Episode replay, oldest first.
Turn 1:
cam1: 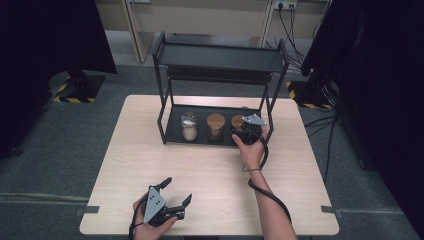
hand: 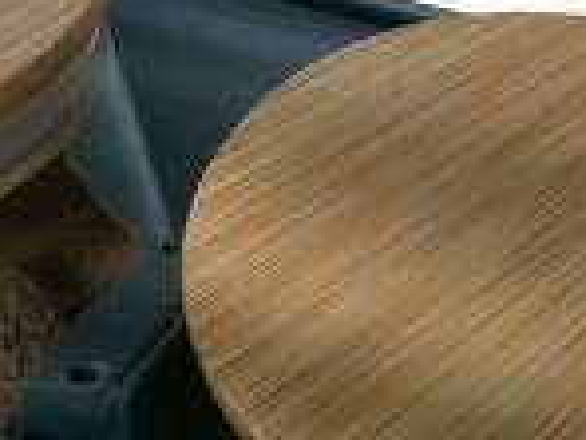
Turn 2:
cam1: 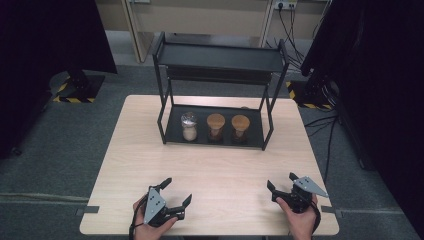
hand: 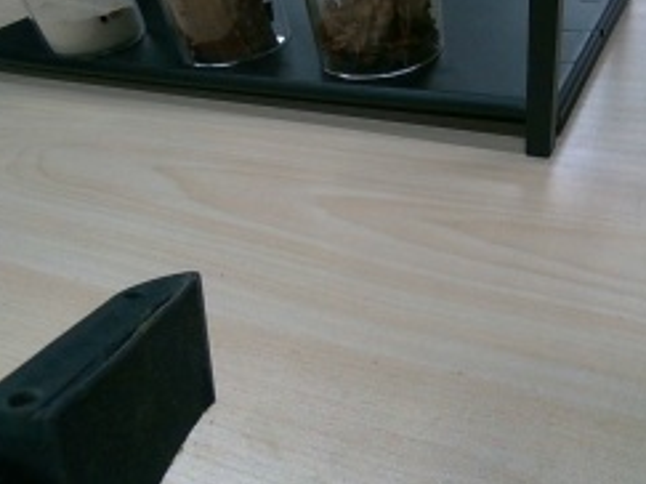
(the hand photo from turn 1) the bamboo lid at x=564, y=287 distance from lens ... 0.061 metres
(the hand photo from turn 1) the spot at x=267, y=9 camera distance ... 0.266 metres
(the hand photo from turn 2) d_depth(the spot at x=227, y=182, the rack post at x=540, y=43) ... 0.057 metres
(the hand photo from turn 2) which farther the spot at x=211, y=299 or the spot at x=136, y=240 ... the spot at x=136, y=240
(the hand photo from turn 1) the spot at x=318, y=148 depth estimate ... 0.074 metres
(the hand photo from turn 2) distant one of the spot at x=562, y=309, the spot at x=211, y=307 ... the spot at x=211, y=307
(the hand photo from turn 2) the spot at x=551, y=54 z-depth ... 0.194 metres
